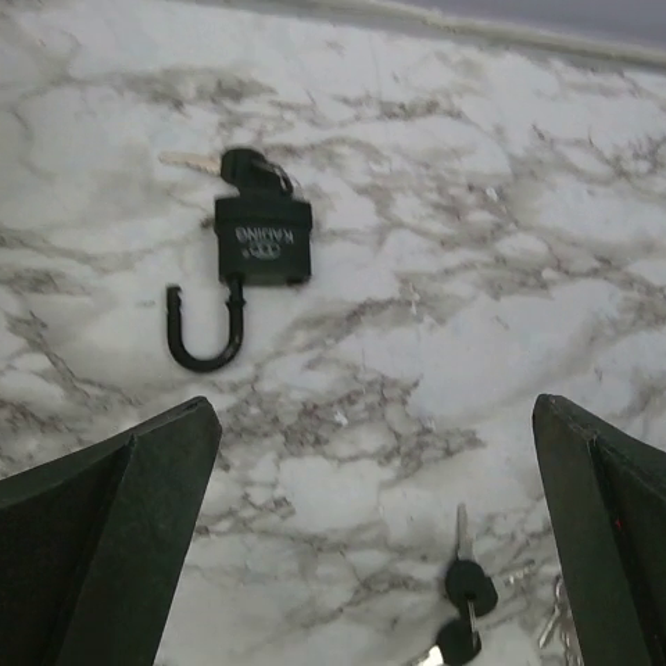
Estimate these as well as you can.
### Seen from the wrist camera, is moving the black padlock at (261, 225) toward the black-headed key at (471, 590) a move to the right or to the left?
right

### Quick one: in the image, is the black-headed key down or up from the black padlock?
down

